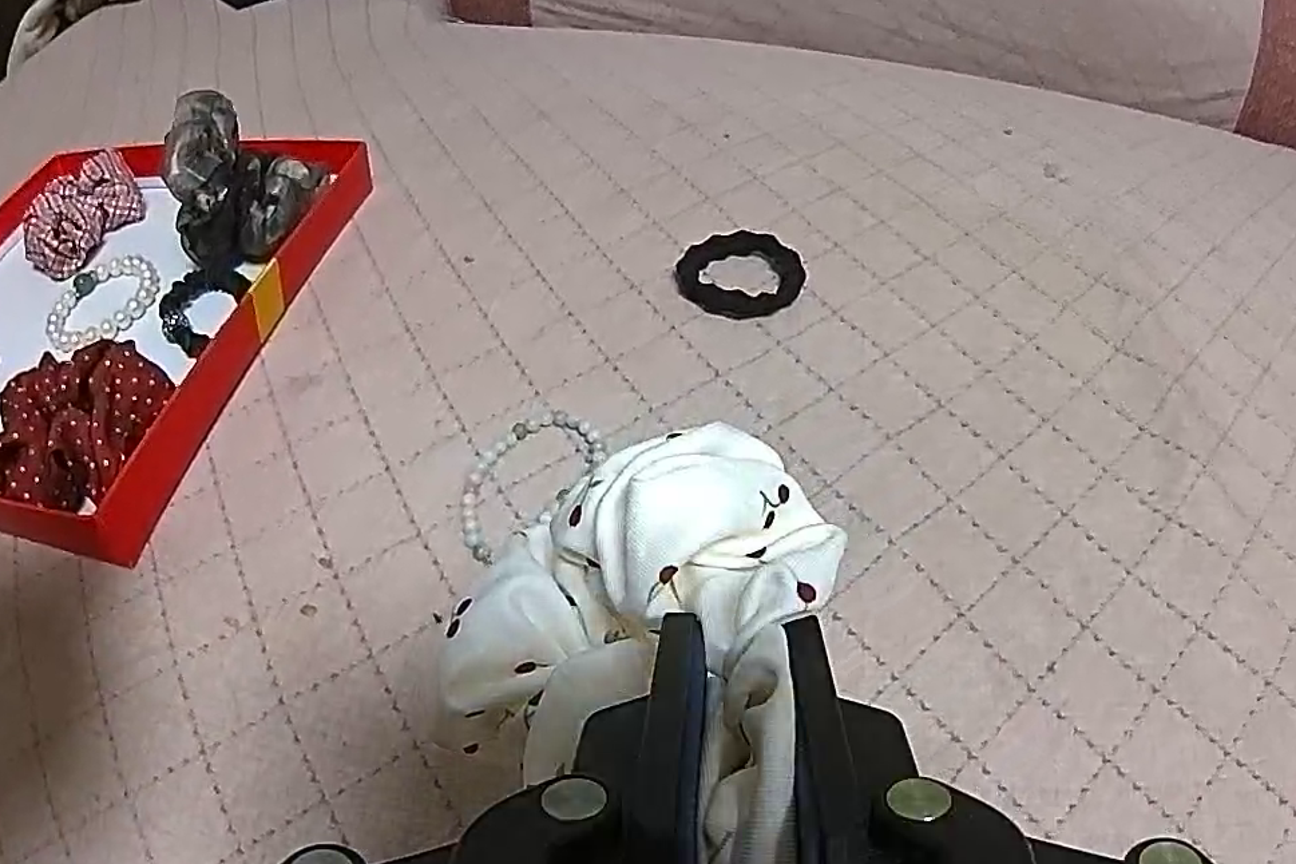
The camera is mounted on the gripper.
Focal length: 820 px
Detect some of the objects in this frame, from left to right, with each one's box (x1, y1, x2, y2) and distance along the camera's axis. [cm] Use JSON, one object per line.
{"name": "pink checkered scrunchie", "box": [24, 148, 146, 280], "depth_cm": 34.4}
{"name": "black hair tie", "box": [158, 263, 251, 358], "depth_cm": 32.2}
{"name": "black hair tie", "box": [674, 231, 806, 320], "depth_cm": 38.5}

